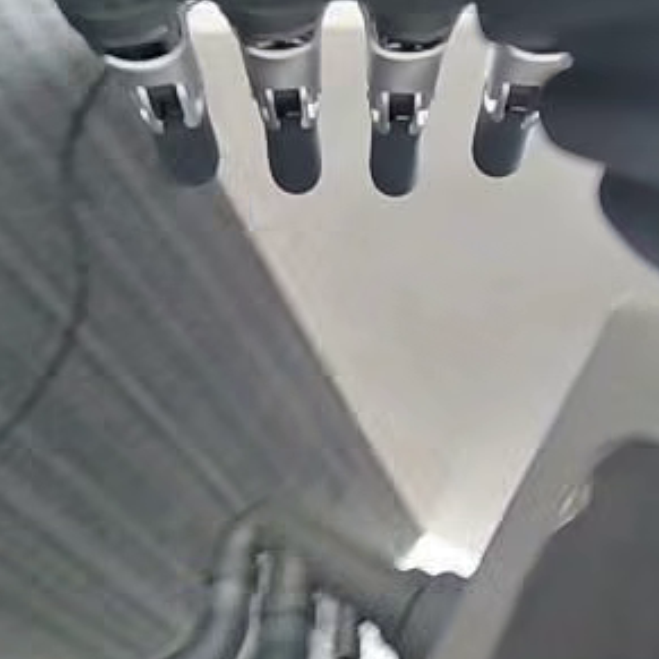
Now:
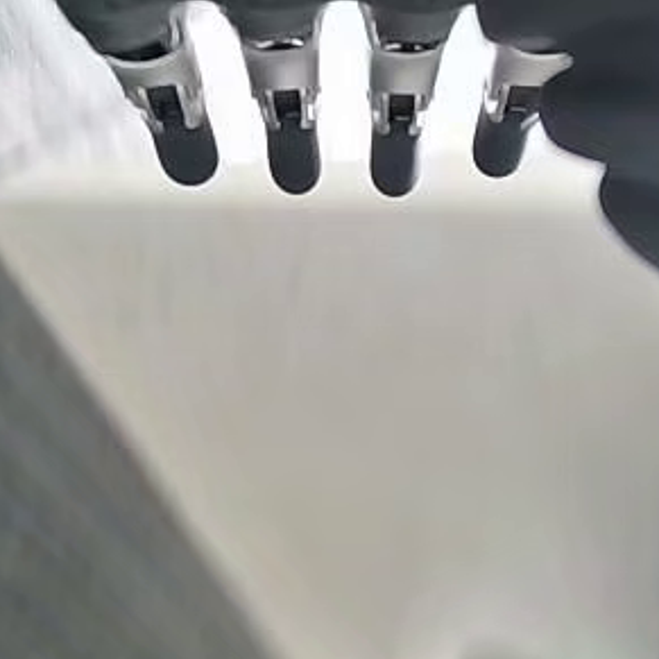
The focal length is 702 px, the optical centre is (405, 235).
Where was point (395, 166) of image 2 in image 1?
on the gripper
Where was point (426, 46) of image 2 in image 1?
on the gripper
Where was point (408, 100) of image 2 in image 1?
on the gripper
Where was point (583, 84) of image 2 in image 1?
on the gripper
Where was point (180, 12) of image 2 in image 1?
on the gripper
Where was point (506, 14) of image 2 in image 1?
on the gripper
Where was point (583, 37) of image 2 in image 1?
on the gripper
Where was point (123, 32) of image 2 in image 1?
on the gripper
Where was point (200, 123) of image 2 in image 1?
on the gripper
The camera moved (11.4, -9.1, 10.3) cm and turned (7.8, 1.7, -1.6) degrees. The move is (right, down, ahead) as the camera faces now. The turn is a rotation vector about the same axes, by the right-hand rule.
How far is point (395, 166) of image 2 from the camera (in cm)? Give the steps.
Match in image 1: it moves with the camera, so can't triangulate
Depth ≈ 18.7 cm
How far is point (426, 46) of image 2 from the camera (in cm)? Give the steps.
Match in image 1: it moves with the camera, so can't triangulate
Depth ≈ 14.8 cm
